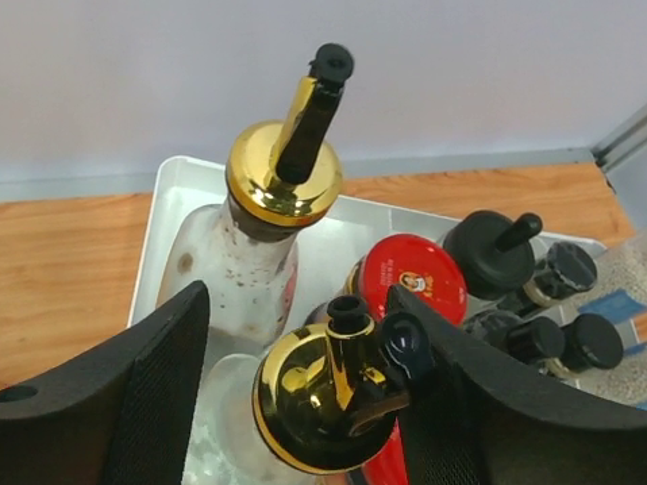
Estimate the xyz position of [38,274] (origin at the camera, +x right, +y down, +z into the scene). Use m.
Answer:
(-0.206, 0.023, 0.370)

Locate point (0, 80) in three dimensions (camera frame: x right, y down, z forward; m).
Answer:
(-0.204, -0.102, 0.319)

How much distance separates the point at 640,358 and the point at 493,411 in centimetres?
40.5

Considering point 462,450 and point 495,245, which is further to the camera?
point 495,245

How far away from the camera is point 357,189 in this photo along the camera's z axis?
507 mm

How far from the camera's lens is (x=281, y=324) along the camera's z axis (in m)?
0.206

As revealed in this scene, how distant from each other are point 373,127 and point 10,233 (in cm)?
32.0

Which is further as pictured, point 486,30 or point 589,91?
point 589,91

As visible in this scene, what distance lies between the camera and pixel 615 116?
2.073 ft

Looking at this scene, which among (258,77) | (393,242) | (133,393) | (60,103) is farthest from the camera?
(258,77)

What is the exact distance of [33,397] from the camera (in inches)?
2.85

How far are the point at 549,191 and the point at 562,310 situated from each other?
0.171 metres

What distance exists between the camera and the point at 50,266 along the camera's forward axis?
1.233 ft

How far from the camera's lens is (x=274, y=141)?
15.4 cm

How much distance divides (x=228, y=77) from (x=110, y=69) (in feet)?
0.271

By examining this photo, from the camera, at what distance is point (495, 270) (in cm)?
36.6

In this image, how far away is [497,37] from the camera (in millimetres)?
430

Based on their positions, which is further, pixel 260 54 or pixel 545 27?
pixel 545 27

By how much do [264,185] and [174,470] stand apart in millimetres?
78

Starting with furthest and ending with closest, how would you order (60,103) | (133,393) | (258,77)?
1. (258,77)
2. (60,103)
3. (133,393)

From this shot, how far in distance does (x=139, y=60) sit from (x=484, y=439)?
1.098ft

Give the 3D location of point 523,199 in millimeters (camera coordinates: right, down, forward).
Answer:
(216, -47, 578)

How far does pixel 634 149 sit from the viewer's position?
0.664 meters
